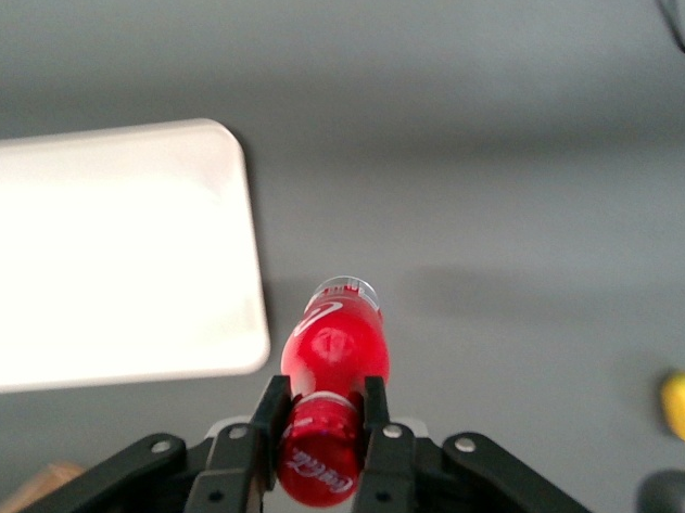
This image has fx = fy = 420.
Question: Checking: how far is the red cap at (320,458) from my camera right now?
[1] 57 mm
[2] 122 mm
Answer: 2

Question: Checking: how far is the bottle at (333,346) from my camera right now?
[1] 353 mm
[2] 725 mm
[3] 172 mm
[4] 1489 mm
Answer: 3

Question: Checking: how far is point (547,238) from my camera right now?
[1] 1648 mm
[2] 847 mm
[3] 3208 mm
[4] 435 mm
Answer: 4

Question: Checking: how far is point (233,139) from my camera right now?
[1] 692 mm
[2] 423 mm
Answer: 2

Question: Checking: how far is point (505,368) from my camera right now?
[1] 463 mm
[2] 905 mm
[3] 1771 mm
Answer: 1

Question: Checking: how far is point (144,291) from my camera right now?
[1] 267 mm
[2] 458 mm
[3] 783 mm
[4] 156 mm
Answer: 2

